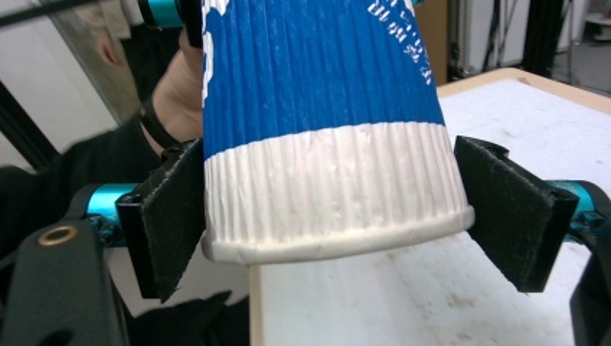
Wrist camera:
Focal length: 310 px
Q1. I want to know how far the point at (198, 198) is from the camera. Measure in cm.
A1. The depth is 9 cm.

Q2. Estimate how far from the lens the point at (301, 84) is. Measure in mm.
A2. 69 mm or so.

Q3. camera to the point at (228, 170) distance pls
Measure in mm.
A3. About 72 mm.

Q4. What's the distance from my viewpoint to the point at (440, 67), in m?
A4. I'd say 1.98 m.

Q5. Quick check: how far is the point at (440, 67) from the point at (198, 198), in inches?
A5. approx 86 in

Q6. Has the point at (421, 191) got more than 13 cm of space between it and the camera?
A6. No

